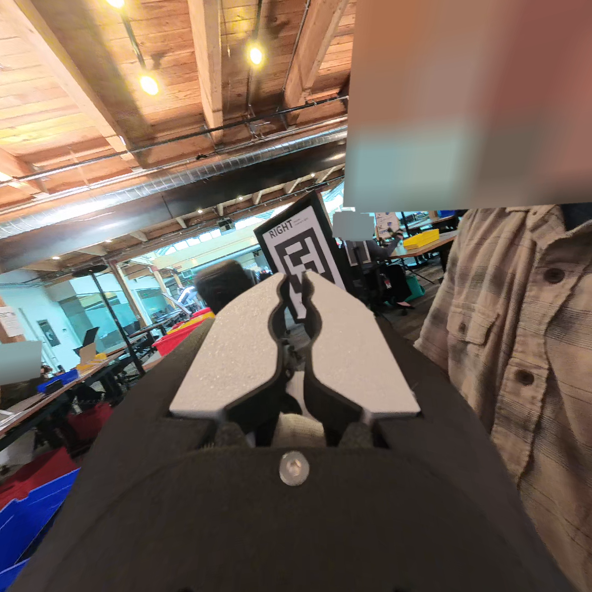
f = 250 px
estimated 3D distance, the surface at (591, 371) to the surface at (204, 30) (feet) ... 10.3
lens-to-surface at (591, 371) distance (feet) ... 0.5
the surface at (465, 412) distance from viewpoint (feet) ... 0.2
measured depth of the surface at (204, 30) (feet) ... 6.8
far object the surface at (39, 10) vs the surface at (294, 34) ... surface at (294, 34)
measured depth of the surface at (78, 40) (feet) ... 7.0
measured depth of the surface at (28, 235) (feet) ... 12.0
